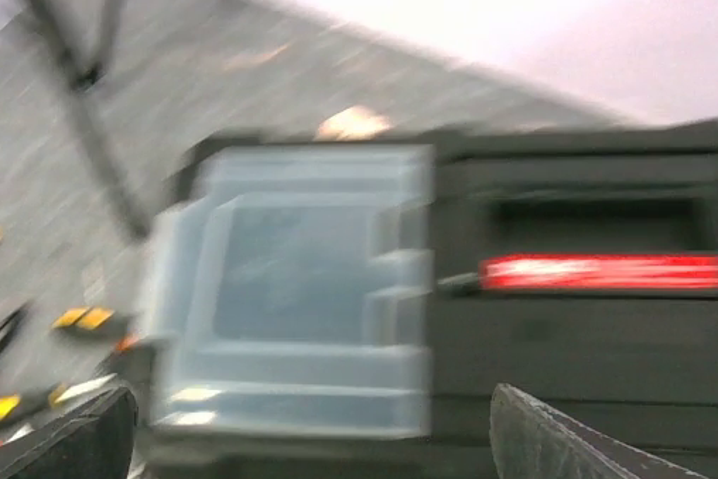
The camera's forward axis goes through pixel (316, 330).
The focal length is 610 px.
### In the camera frame (x right, y down, z forward), what are the coordinates of the red label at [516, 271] if the origin is placed at the point where the gripper's fingertips meet? Use centimetres.
(8.4, -4.1, 10.3)

